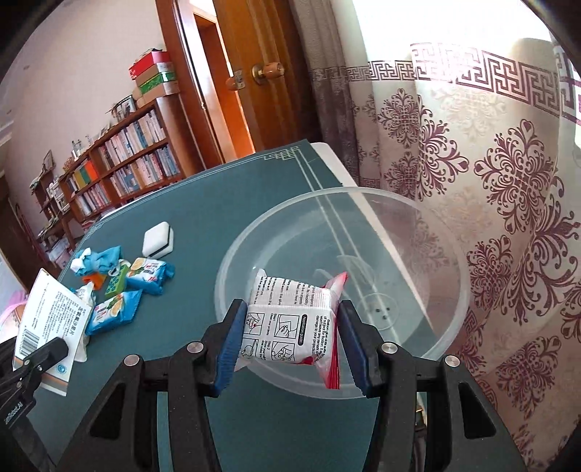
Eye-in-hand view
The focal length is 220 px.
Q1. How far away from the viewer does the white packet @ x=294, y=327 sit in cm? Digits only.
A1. 9.9

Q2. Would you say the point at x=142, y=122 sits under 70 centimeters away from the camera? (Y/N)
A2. N

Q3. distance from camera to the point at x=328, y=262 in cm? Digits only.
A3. 22.7

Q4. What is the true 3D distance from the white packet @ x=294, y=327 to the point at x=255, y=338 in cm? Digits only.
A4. 2.1

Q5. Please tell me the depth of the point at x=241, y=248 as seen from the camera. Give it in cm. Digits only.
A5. 22.8

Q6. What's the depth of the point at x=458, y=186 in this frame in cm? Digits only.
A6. 21.2

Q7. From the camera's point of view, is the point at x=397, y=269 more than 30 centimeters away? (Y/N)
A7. N

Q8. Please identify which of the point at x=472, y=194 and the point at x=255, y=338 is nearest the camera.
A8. point at x=255, y=338

